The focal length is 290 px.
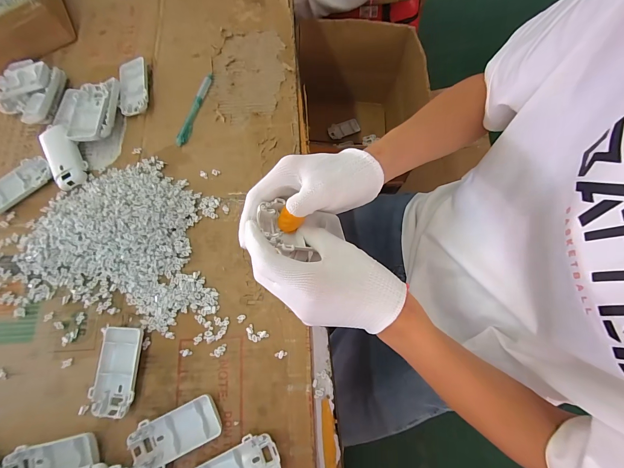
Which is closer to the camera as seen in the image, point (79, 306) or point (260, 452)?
point (260, 452)

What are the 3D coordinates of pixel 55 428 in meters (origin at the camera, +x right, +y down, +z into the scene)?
(-0.297, 0.226, 0.335)

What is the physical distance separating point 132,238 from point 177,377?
0.582 ft

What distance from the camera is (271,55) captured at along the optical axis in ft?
1.552

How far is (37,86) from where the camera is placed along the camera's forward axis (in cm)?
43.0

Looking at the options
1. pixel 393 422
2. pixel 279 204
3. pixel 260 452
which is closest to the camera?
pixel 279 204

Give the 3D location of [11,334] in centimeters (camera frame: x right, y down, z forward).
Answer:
(-37.4, 12.5, 36.0)

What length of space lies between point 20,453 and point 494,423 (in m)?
0.495

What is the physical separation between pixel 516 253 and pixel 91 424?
1.707 ft

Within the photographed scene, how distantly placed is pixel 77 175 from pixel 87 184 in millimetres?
16

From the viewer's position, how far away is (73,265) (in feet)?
1.223

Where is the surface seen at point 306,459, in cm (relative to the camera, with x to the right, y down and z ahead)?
(-0.6, 24.6, 31.4)

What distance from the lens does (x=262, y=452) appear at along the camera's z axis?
31.6 cm

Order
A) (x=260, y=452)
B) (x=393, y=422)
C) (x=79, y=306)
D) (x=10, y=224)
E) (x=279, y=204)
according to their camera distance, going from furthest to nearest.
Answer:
(x=393, y=422) → (x=10, y=224) → (x=79, y=306) → (x=260, y=452) → (x=279, y=204)

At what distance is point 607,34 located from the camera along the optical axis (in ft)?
0.684

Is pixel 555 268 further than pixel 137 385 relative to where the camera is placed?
No

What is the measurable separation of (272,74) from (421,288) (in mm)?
406

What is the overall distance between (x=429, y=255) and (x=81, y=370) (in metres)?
0.481

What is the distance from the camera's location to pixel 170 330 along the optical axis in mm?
353

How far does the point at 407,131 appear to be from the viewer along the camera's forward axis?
315 millimetres

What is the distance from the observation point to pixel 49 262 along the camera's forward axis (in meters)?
0.377

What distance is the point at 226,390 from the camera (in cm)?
33.6

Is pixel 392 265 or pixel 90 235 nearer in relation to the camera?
pixel 90 235
